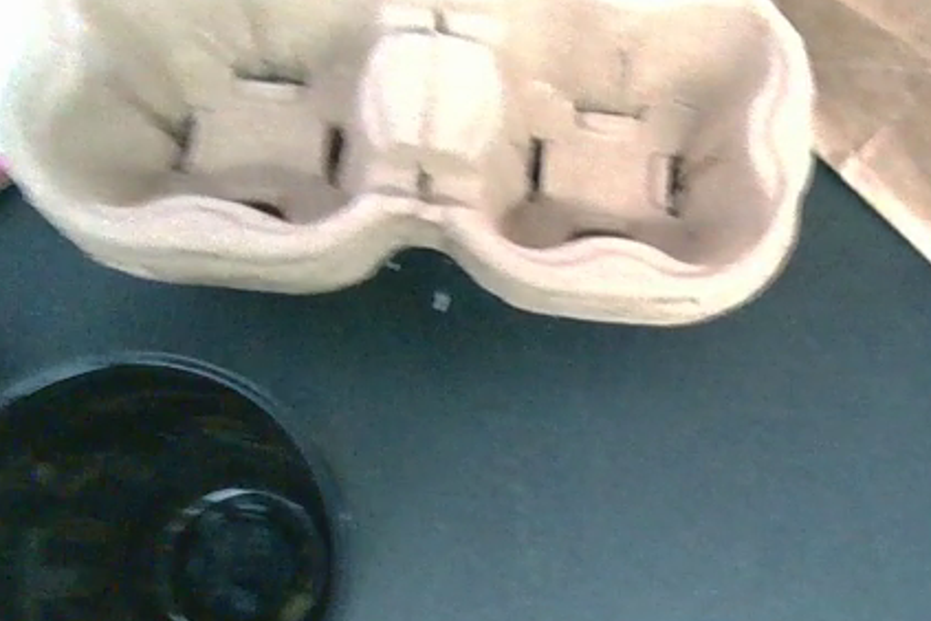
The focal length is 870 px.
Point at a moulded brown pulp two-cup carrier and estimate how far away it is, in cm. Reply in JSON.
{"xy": [249, 102], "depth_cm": 26.7}
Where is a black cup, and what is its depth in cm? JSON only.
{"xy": [122, 542], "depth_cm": 23.8}
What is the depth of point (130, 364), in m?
0.176
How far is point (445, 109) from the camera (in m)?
0.230
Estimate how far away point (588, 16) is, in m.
0.252
